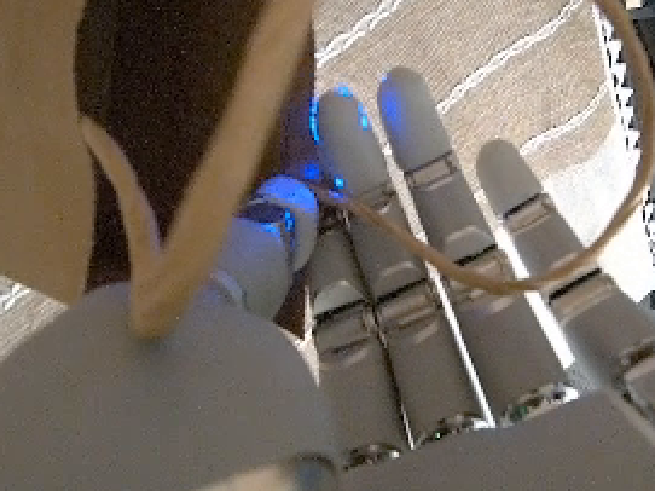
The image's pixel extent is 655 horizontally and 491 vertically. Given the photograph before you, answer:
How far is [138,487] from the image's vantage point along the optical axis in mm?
47

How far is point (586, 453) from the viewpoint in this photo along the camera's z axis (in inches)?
2.38

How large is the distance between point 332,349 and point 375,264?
20 mm

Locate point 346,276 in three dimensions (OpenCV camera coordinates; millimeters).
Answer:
(5, 7, 120)

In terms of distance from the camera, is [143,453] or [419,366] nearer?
[143,453]

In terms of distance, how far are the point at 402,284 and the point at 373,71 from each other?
44.6cm

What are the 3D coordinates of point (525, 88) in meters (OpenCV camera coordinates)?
(0.225, -0.161, 0.600)

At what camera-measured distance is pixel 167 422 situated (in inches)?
2.05

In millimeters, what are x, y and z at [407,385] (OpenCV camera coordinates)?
(16, 25, 101)

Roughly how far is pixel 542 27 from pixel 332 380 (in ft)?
1.92

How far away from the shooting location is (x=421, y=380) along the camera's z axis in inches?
3.93

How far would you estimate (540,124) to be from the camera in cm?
62.3

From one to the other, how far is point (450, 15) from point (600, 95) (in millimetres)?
236

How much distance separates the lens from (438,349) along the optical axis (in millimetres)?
103

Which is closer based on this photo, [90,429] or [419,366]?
[90,429]

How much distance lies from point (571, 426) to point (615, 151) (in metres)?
0.72

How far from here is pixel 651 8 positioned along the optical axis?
5.110 ft

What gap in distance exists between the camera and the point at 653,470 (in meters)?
0.06

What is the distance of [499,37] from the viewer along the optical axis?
1.869 ft
